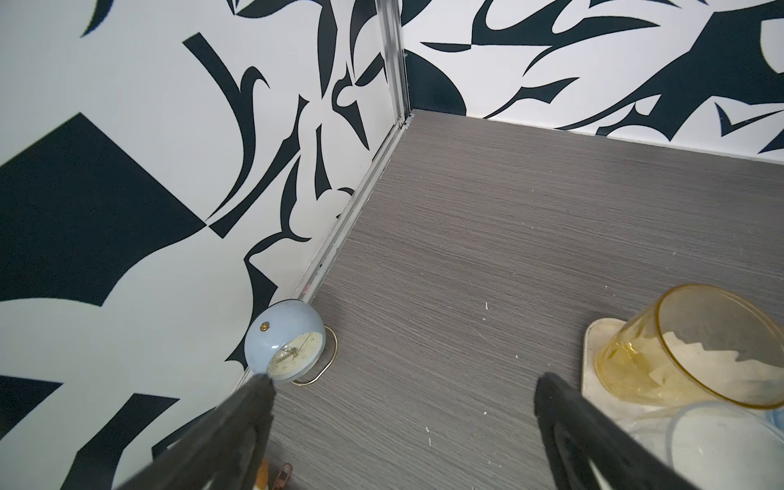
> Is the target, the pale blue alarm clock, left or right of where the fingers are?
Left
> How far is it, along the gripper's heading, from the fingertips to the pale blue alarm clock?
~6.1 in
